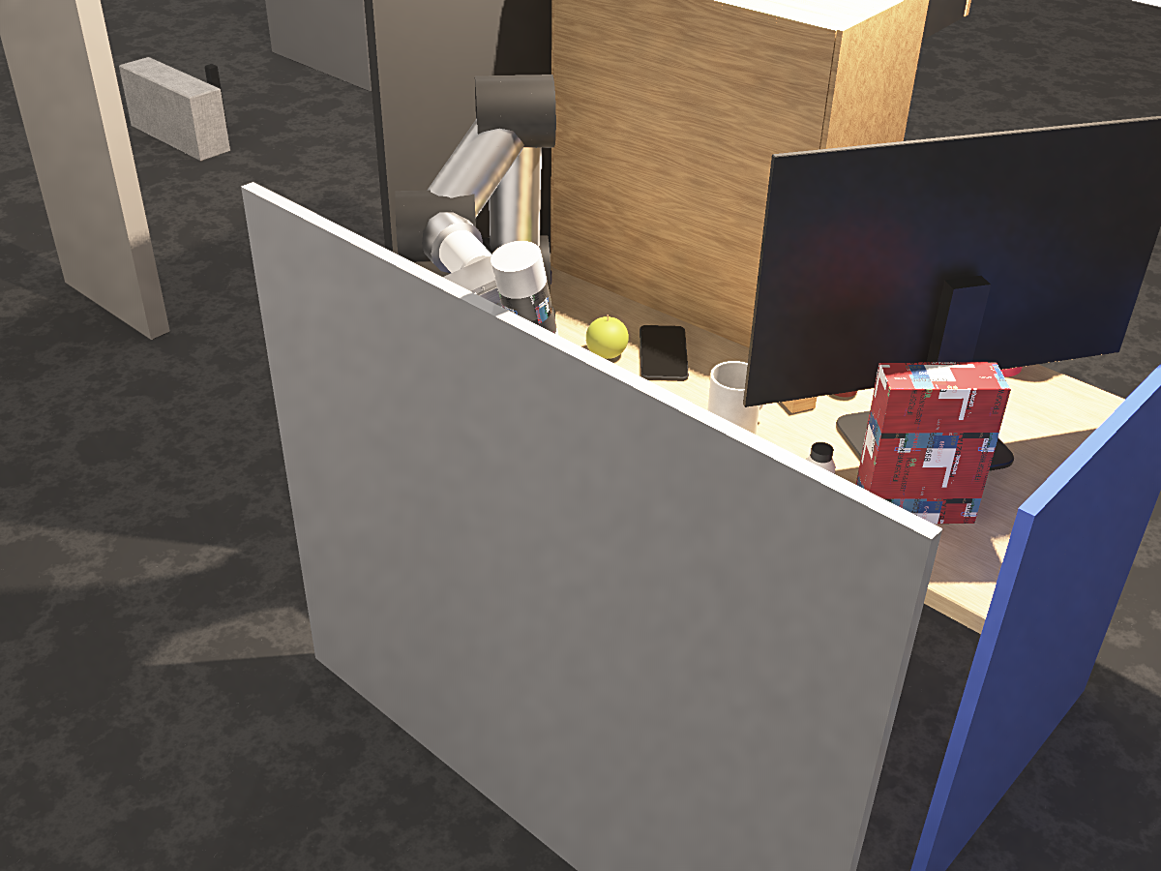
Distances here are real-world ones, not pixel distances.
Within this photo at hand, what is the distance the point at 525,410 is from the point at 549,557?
21.6 centimetres

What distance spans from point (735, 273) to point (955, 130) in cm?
271.5

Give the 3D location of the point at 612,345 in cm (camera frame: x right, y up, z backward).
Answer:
(5.1, 14.3, -194.4)

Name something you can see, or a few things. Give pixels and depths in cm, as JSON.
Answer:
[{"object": "phone", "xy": [663, 353], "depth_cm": 198.2}, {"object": "box", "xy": [933, 436], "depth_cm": 157.7}]

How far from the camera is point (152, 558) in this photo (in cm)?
246.9

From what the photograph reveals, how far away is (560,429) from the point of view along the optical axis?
1.45 m

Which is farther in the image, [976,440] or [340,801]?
[340,801]

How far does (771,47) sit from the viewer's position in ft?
5.69

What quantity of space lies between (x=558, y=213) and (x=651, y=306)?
234 mm

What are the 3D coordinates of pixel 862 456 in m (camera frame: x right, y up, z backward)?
(0.381, -0.028, -1.663)

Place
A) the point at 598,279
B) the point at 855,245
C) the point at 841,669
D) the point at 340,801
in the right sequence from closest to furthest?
the point at 841,669
the point at 855,245
the point at 340,801
the point at 598,279

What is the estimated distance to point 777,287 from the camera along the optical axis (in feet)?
5.16

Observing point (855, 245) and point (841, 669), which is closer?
point (841, 669)

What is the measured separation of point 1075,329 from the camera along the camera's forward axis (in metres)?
1.75

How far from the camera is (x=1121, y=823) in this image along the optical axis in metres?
2.00

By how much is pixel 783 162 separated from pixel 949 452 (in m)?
0.44

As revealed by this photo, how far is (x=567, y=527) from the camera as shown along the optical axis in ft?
5.00

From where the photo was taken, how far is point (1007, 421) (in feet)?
6.11
